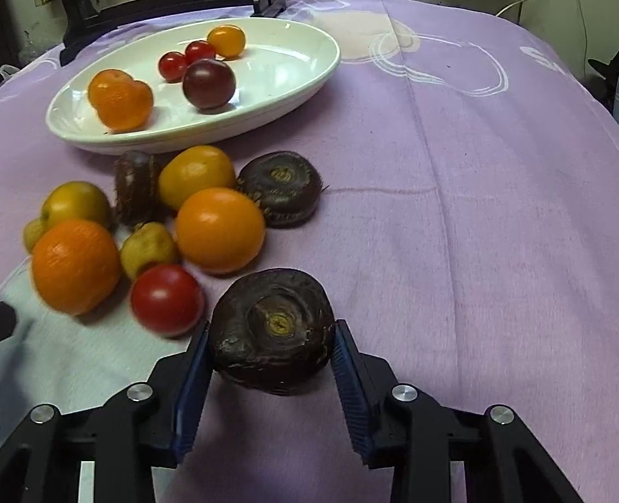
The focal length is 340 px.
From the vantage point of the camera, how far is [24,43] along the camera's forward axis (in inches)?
35.87

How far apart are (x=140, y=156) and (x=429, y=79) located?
24.4 centimetres

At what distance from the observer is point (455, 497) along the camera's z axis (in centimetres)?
9.1

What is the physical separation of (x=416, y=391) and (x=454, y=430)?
15 millimetres

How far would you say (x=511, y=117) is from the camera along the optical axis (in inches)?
9.01

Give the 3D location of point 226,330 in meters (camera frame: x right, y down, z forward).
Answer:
(-0.027, 0.026, 0.106)

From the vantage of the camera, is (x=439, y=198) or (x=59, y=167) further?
(x=59, y=167)

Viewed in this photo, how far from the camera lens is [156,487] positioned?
9.4cm

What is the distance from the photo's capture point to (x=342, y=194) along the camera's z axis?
0.600 feet

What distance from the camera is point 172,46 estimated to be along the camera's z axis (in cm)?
30.6

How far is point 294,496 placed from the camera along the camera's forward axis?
0.096m

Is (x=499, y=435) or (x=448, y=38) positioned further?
(x=448, y=38)

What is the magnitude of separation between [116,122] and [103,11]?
16.49 inches

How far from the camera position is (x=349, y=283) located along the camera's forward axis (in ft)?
0.494

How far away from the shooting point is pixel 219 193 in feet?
0.457

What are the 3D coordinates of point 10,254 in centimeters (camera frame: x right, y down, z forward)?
(-19.4, 0.3, 15.7)

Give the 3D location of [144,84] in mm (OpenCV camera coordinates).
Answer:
(-116, -121, 200)

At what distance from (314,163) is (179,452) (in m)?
0.172

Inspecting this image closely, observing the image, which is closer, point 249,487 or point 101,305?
point 249,487

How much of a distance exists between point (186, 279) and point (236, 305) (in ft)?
0.095

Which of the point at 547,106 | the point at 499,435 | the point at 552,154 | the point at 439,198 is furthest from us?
the point at 547,106

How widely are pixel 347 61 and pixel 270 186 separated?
0.672 ft

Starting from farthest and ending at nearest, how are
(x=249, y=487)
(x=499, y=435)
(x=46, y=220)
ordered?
1. (x=46, y=220)
2. (x=249, y=487)
3. (x=499, y=435)
